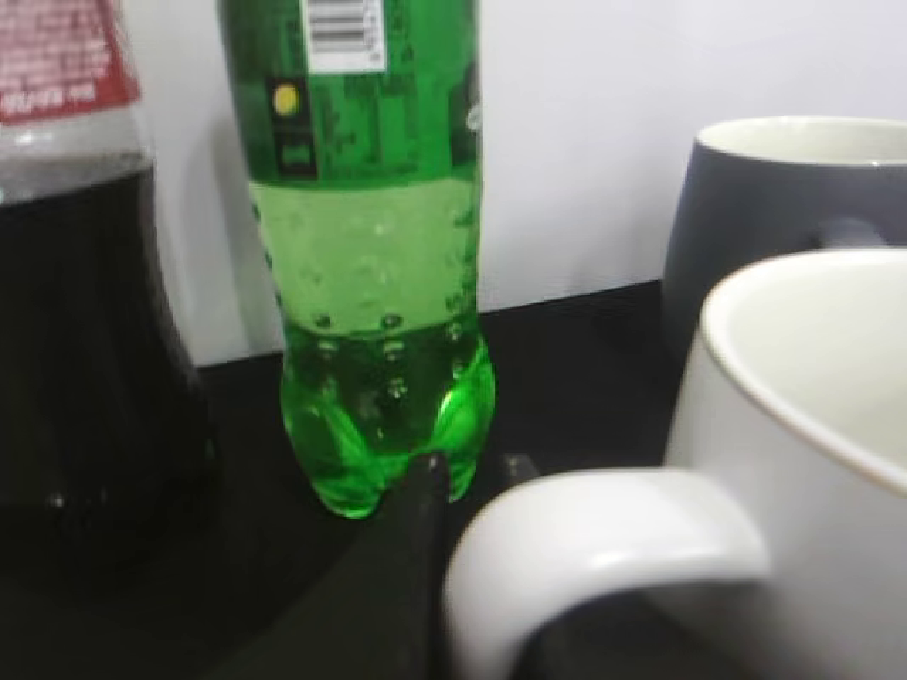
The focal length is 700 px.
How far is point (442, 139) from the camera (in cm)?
15.6
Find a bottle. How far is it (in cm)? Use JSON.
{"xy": [357, 91], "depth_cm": 14.4}
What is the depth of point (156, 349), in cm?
17.3
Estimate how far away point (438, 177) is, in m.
0.16
